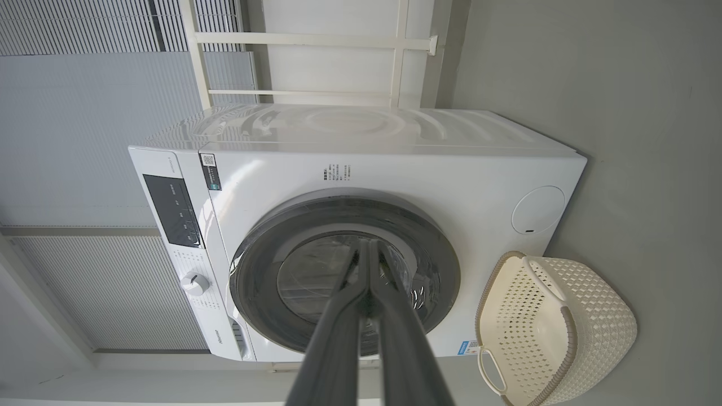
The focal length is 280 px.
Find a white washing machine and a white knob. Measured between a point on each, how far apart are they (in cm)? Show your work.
White washing machine: at (279, 181), depth ≈ 45.0 cm
White knob: at (194, 282), depth ≈ 53.8 cm
Gap across the image ≈ 27.1 cm
Depth gap = 53.8 - 45.0 = 8.8 cm
Straight-line distance = √(gap across the image² + depth gap²) = √(27.1² + 8.8²) = 28.5 cm
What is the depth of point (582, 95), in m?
0.48
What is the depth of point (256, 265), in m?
0.50
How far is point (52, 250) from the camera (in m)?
1.34
